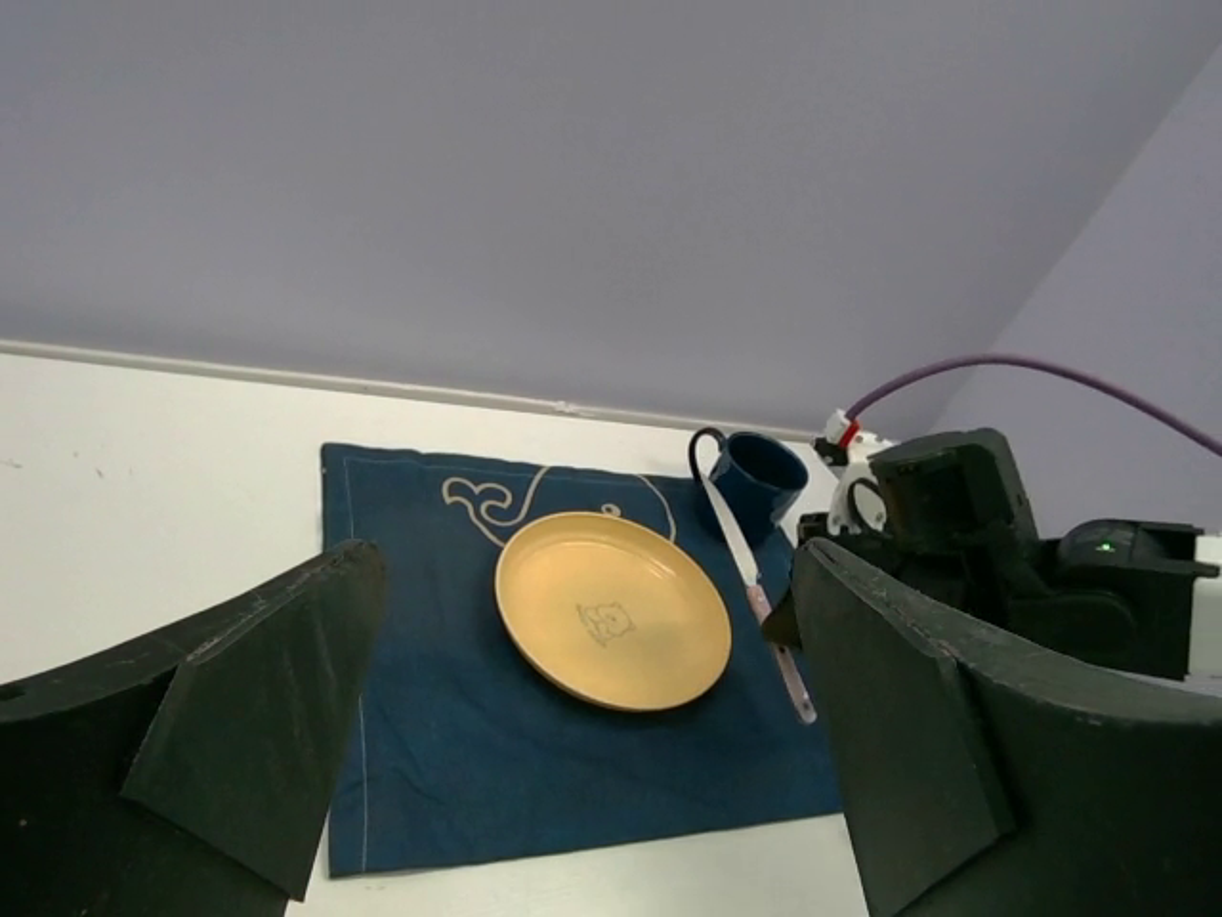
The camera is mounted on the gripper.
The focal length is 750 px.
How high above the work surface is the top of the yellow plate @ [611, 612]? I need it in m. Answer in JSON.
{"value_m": 0.019}

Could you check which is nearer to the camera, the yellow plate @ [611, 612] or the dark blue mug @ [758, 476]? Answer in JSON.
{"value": "yellow plate"}

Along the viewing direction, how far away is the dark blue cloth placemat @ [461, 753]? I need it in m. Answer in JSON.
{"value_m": 0.478}

